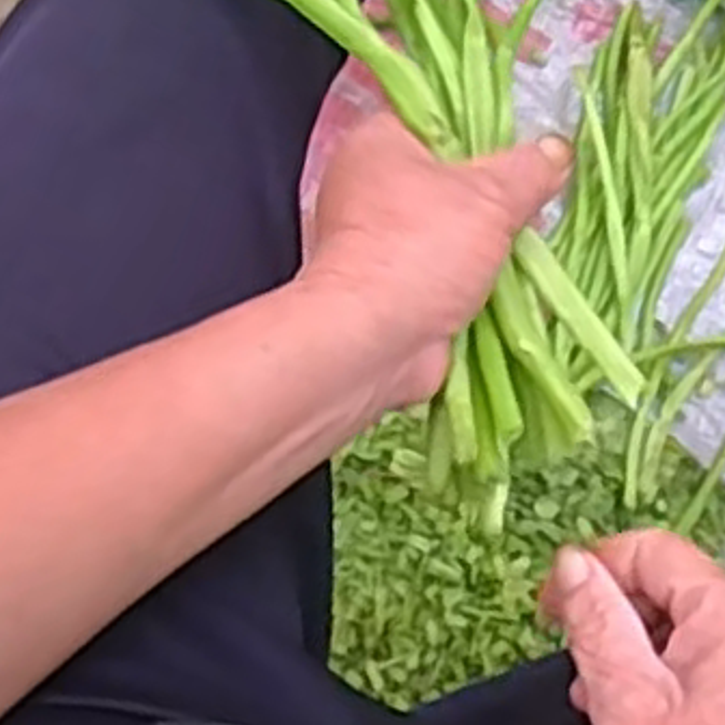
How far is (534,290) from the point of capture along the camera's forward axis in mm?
437

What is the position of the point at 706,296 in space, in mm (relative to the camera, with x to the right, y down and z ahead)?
(214, -42, 844)

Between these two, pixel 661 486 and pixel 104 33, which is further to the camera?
pixel 661 486

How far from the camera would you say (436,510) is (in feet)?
2.540

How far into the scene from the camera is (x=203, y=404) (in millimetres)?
350

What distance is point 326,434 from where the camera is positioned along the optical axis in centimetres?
38.3

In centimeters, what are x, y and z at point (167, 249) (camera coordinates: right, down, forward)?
(-6.6, -3.8, 44.4)

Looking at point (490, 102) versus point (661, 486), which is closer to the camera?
point (490, 102)

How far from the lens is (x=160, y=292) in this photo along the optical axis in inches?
17.50

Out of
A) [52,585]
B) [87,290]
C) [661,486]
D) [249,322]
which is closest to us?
[52,585]

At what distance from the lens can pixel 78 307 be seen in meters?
0.430

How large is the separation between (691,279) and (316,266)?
502 mm

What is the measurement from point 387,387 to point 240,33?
14.1cm

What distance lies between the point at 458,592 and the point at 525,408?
0.347 metres

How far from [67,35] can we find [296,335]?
0.151 m

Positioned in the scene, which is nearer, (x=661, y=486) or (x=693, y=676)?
(x=693, y=676)

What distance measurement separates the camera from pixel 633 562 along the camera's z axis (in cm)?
42.1

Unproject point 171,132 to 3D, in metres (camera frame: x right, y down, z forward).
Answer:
(-0.064, -0.077, 0.440)

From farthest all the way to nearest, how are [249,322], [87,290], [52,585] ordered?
1. [87,290]
2. [249,322]
3. [52,585]

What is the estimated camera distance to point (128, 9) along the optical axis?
1.447ft

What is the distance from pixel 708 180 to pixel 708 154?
0.058 feet

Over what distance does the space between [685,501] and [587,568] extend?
406 millimetres

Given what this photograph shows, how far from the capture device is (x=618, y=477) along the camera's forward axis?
792 mm
